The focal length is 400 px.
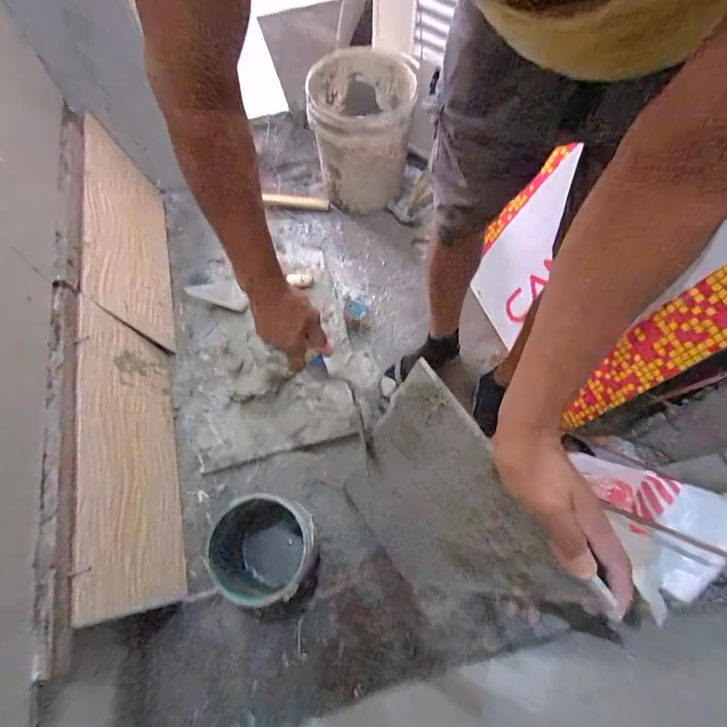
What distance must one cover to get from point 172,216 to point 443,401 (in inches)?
49.85

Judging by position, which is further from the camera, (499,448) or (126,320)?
(126,320)

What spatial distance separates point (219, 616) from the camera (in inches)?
31.68

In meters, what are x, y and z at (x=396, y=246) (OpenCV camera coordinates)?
(0.098, -0.349, 1.228)

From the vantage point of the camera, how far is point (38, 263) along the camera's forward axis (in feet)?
2.423

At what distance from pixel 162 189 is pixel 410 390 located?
1.254 m

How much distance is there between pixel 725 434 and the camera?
74.6 cm

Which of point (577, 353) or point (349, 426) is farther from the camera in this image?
point (349, 426)

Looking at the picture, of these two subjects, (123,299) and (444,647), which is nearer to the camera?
(444,647)

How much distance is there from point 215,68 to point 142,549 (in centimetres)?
78.3

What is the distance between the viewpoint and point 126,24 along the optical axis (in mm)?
936

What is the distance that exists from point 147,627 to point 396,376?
0.740 meters

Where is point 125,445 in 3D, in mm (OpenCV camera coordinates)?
(-489, 170, 791)

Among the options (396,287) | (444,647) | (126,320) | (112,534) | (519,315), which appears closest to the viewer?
(112,534)

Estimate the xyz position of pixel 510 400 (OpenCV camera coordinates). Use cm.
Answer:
(12.8, 3.3, 35.2)

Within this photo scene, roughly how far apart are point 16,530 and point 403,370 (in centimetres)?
77.7

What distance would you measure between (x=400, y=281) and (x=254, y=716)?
108.1 cm

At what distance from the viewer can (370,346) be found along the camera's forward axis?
43.12 inches

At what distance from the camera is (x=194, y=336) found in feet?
3.596

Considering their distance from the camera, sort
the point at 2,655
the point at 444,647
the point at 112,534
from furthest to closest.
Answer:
the point at 444,647
the point at 112,534
the point at 2,655

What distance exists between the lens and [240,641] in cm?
79.2

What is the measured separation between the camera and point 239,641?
793mm

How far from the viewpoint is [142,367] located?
36.33 inches
